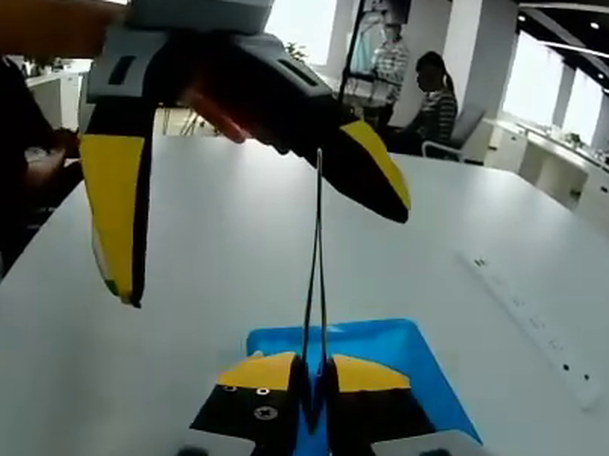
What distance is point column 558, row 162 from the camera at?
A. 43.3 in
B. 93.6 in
B.
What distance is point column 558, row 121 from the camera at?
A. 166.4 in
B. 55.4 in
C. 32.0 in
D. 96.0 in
A.
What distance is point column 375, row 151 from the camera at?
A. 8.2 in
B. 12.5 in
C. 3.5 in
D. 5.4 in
D.
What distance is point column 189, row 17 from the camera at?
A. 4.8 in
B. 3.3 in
A.
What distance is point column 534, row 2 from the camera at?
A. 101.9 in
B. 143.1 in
A.
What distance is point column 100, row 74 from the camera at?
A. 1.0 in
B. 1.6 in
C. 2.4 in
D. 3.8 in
D.
